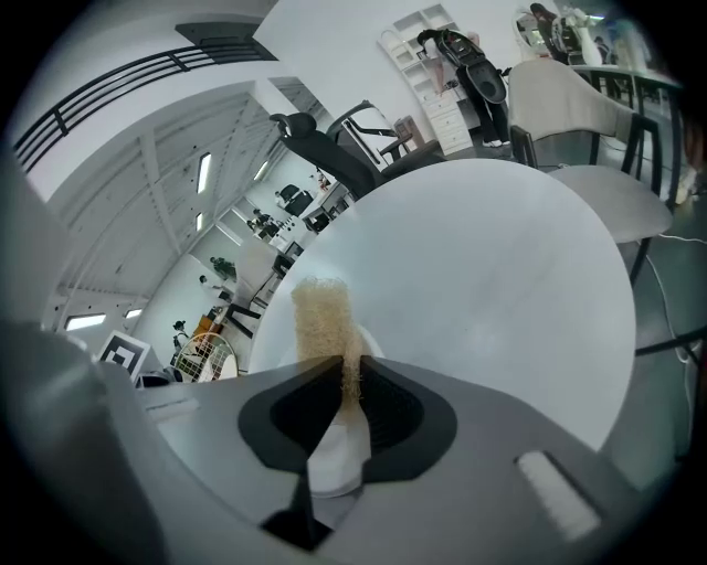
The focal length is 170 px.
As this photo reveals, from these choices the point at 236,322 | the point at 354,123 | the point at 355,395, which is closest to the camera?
the point at 355,395

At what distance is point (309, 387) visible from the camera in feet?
0.236

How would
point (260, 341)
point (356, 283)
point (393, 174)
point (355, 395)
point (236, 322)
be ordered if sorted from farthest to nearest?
point (236, 322)
point (393, 174)
point (260, 341)
point (356, 283)
point (355, 395)

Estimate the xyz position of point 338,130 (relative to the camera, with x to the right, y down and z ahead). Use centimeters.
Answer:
(-13.3, -138.4, 128.3)

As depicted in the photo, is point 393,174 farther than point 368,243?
Yes

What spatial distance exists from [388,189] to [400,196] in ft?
0.213

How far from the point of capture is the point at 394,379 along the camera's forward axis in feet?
0.244

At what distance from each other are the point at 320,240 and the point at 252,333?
0.832 meters

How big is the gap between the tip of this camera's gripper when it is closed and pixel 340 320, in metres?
0.024

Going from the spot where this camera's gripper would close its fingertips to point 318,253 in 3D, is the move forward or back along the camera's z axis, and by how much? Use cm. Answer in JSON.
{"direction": "forward", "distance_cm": 23.4}

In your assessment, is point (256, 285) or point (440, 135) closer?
point (256, 285)

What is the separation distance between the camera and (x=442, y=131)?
59.43 inches

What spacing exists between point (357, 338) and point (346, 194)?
8.322 ft

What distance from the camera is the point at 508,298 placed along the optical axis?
0.290ft

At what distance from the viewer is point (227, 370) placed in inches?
30.59

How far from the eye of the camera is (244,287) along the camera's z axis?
3.111 feet

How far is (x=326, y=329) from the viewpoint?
0.116 metres

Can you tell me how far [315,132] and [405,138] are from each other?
0.535 m

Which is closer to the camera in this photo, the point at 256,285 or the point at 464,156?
the point at 256,285

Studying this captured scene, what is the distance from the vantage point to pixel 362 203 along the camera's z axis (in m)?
0.346

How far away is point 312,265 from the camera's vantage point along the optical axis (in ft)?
1.067

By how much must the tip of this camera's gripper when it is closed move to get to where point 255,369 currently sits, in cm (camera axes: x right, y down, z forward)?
(-15.2, 9.9, 12.6)

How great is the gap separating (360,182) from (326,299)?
770 mm

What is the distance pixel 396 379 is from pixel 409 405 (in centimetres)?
1.5

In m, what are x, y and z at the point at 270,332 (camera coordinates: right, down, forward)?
(-0.148, 0.100, 0.274)

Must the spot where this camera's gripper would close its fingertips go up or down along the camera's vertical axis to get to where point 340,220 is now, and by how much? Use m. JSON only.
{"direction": "up", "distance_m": 0.183}

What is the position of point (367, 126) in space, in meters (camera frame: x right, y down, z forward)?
(0.139, -1.441, 1.277)
